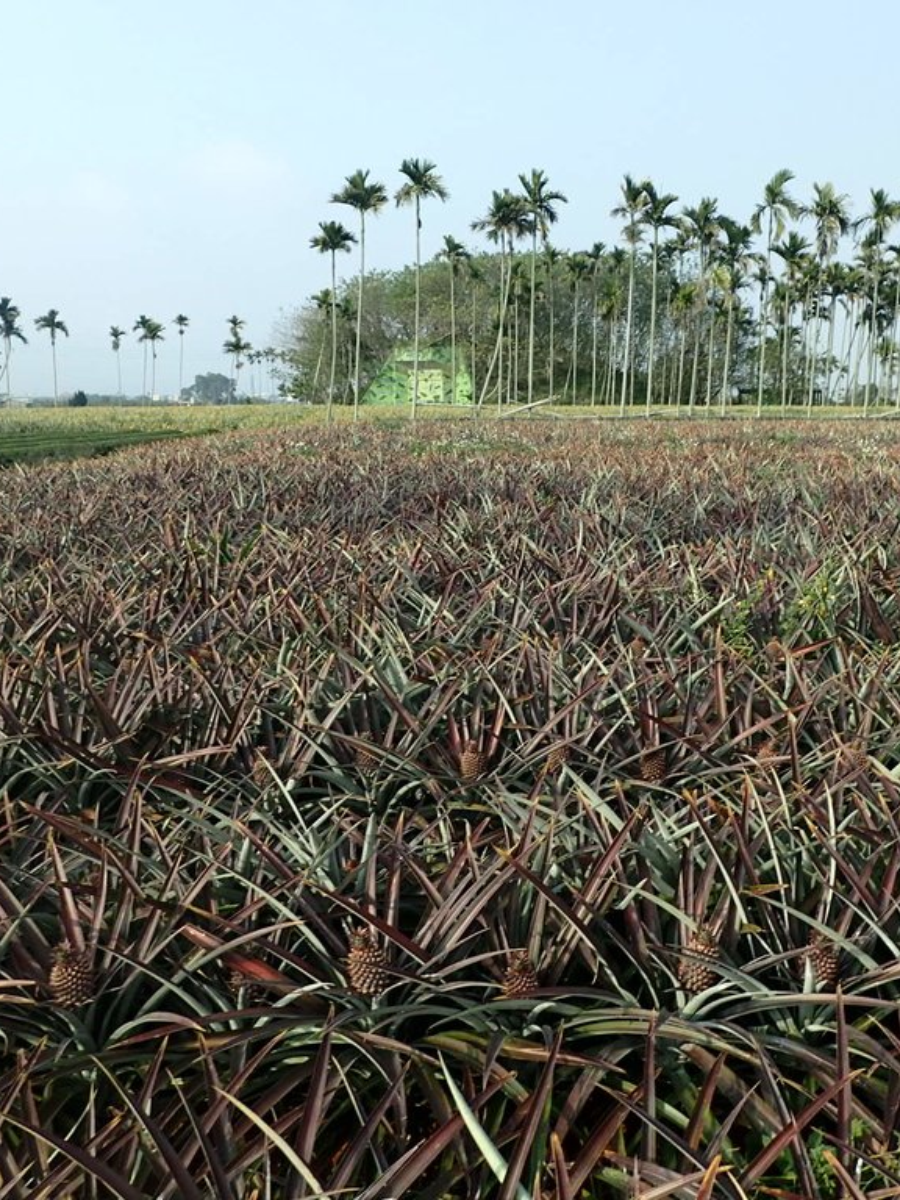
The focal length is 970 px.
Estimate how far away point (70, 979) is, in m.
1.366
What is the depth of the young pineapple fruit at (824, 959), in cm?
146.8
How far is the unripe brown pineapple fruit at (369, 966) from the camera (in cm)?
139.3
